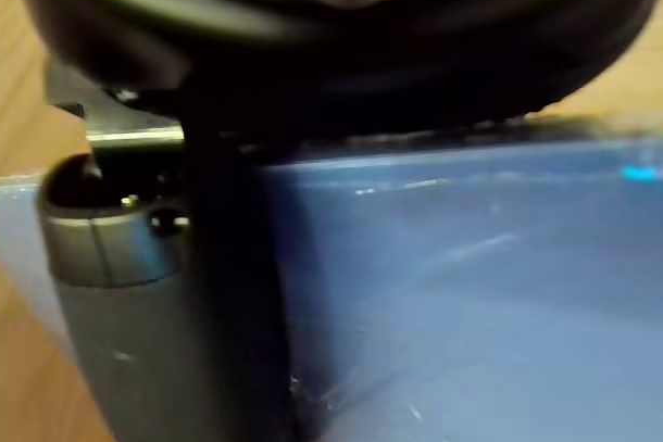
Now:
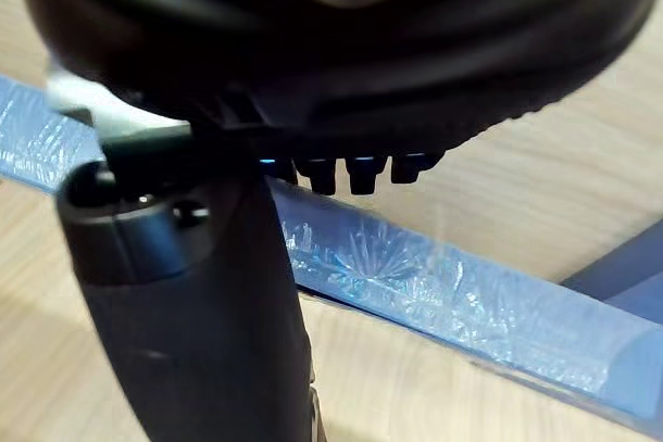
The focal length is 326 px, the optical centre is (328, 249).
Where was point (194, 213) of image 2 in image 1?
on the gripper
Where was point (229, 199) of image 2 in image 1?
on the gripper
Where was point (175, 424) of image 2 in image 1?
on the gripper
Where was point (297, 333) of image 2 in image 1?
on the gripper
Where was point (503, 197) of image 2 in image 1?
out of view
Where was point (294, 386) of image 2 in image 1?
on the gripper
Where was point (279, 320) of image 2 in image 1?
on the gripper
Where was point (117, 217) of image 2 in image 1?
on the gripper
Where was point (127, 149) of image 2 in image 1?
on the gripper
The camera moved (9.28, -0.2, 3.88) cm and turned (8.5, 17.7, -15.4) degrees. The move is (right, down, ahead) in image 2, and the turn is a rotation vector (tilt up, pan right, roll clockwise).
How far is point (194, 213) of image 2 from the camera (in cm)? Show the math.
Match in image 1: it moves with the camera, so can't triangulate
Estimated depth ≈ 5.1 cm
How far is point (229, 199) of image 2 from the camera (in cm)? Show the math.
Match in image 1: it moves with the camera, so can't triangulate
Estimated depth ≈ 5.7 cm
